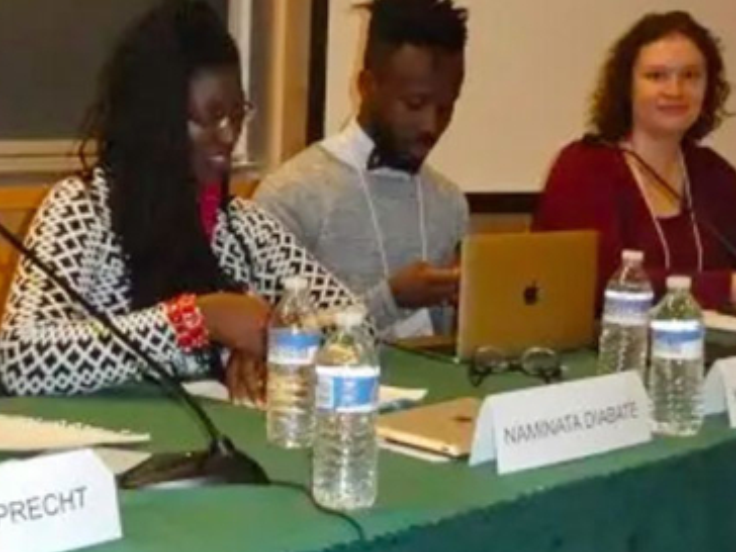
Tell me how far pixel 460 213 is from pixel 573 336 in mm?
652

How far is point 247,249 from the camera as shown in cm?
228

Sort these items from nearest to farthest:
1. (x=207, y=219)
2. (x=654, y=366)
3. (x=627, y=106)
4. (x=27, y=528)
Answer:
(x=27, y=528) < (x=654, y=366) < (x=207, y=219) < (x=627, y=106)

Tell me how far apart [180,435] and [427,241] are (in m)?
1.14

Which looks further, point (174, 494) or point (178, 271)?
point (178, 271)

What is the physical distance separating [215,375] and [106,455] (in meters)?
0.44

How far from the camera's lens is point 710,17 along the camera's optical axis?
4006mm

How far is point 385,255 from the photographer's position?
268 centimetres

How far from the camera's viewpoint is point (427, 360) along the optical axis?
2.14m

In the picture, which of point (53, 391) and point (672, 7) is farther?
point (672, 7)

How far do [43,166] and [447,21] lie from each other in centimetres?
110

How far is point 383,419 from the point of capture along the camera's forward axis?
1.76 m

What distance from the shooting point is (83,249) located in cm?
207

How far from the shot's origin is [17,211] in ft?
10.4

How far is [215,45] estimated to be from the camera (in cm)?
215

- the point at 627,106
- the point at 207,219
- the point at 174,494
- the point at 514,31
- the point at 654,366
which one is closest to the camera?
the point at 174,494

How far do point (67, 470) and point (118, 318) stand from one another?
74 centimetres

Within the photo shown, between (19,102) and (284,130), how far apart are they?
2.04ft

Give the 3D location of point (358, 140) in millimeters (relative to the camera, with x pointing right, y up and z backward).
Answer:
(-19, 236, -2659)

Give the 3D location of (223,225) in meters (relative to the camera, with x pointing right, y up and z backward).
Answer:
(-0.22, 0.08, -2.27)

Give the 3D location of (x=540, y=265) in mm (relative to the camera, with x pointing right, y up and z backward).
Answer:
(241, 13, -2170)

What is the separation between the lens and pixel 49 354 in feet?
6.09

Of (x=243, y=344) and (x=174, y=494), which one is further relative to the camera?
(x=243, y=344)
